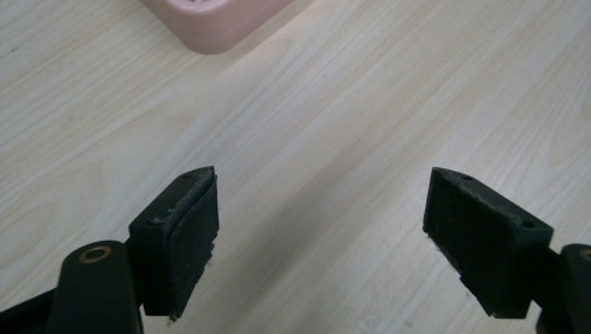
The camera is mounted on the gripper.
Ranking the pink tray near (215, 24) and the surface at (501, 31) by depth, the farther comes out as the surface at (501, 31).
The surface at (360, 53) has a depth from the camera of 8 inches.
The depth of the surface at (474, 160) exceeds that of the surface at (370, 313) by 1 inch.
The range from the camera to the surface at (68, 53) is 7 inches.
The surface at (219, 317) and the surface at (520, 252) differ in depth, and the closer of them is the surface at (520, 252).
